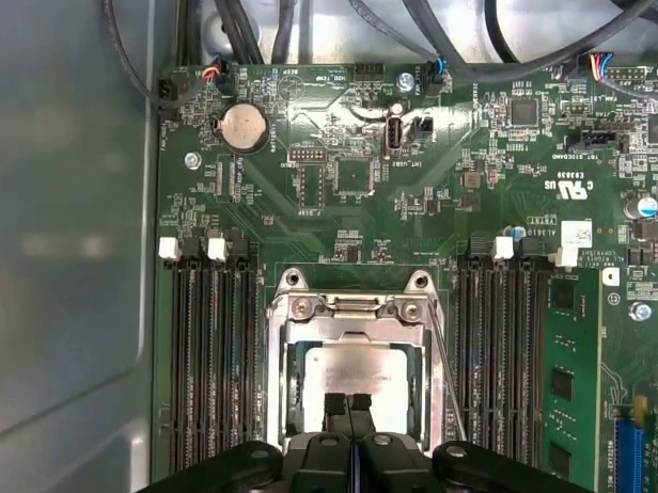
Prompt: Estimate, in the real 3D scene, the distance from the cpu cover at [353, 328] to point [355, 317]. Report lengths in centimetres.
Response: I get 0.5 cm.

Prompt: What's the camera depth reading for the cpu cover at [353, 328], in centimetres?
Response: 17.8 cm from the camera.

Prompt: What distance separates the round coin battery at [240, 127] from the camera, in centimetres?
Response: Roughly 18.4 cm from the viewpoint.

Prompt: How far away from the viewer does the green board at [337, 180] sit, in centimetres?
Response: Depth: 18.7 cm.

